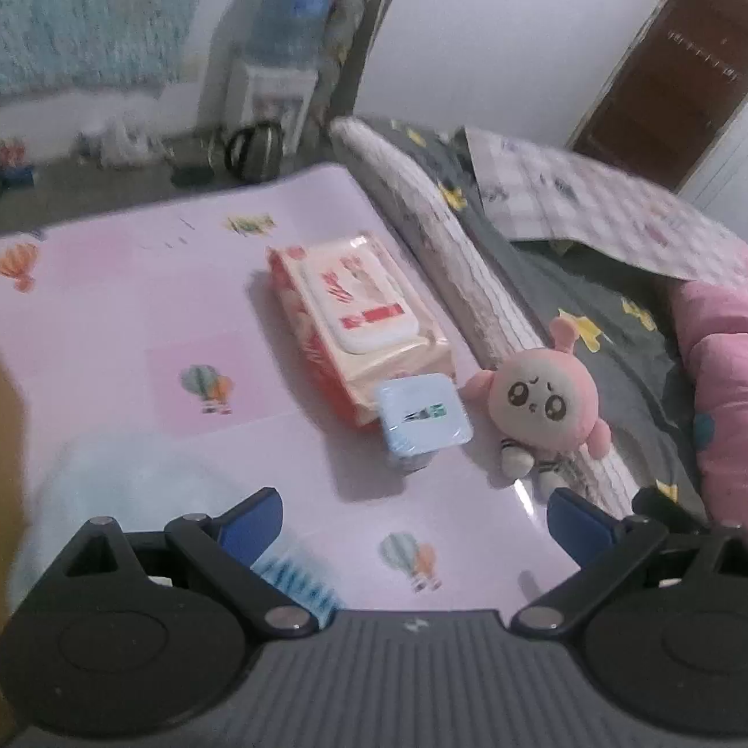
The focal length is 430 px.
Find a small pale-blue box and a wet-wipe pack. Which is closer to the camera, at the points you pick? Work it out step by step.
Small pale-blue box: pixel (424, 422), depth ≈ 30.5 cm
Wet-wipe pack: pixel (357, 323), depth ≈ 34.6 cm
Comparison: 30.5 < 34.6
Closer to the camera: small pale-blue box
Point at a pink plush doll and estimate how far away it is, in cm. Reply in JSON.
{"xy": [544, 403], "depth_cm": 32.5}
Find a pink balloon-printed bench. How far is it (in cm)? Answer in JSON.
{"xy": [123, 323], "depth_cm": 32.5}
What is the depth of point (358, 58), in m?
1.257
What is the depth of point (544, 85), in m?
1.794
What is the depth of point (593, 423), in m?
0.333
